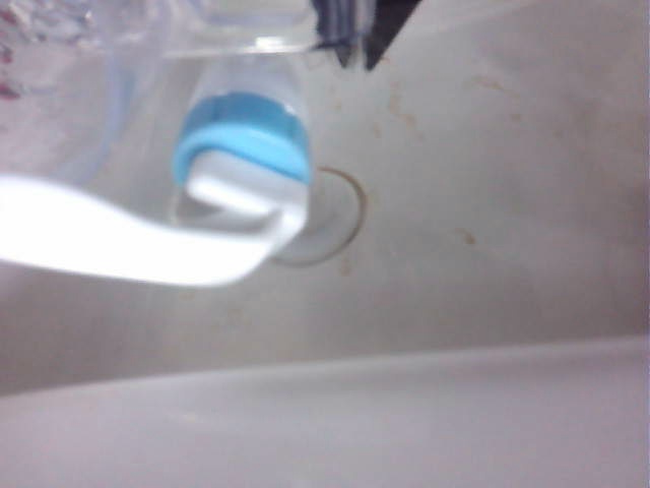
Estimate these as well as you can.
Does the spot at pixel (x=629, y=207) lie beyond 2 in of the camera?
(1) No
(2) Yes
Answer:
2
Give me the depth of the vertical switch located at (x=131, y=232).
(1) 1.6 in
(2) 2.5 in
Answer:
2
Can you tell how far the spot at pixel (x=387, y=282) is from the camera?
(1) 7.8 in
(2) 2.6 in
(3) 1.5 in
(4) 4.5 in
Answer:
4
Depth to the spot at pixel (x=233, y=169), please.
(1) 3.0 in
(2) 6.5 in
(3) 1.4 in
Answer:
1
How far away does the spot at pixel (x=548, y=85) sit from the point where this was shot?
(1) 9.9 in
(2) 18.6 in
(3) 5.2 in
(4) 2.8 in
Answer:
3
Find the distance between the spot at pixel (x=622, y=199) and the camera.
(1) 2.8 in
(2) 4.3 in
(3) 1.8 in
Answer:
2
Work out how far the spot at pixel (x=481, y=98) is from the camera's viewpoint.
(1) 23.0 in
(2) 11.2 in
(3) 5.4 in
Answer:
3
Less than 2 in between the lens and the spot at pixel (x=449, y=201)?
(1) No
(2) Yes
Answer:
1
